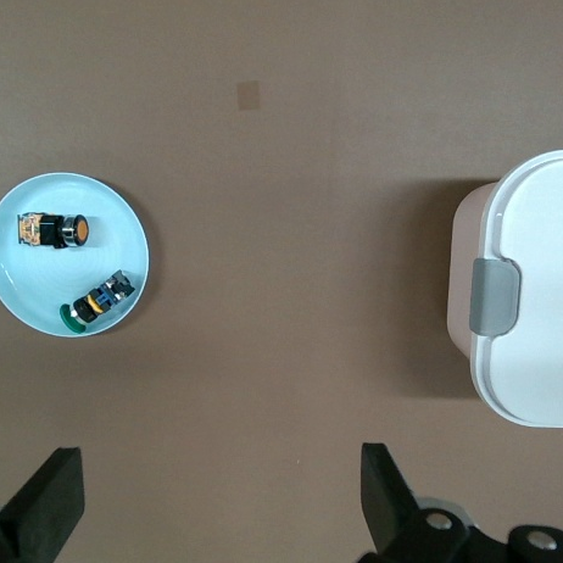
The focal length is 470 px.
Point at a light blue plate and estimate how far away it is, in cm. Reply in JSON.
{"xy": [33, 279], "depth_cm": 54.2}
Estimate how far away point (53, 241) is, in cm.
50.5
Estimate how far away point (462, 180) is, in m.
0.523
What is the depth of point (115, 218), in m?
0.530
